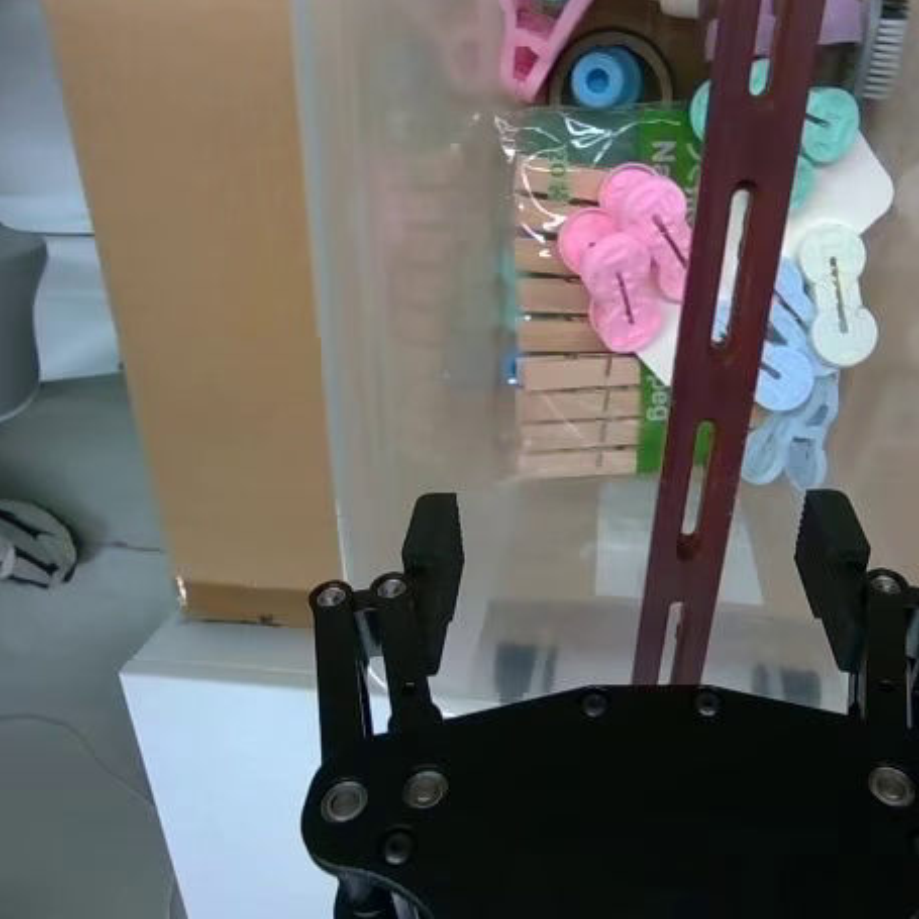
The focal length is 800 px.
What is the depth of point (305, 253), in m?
0.352
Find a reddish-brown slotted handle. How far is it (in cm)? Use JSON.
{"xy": [752, 132], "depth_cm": 14.8}
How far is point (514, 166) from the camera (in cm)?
29.4
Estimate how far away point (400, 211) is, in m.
0.304
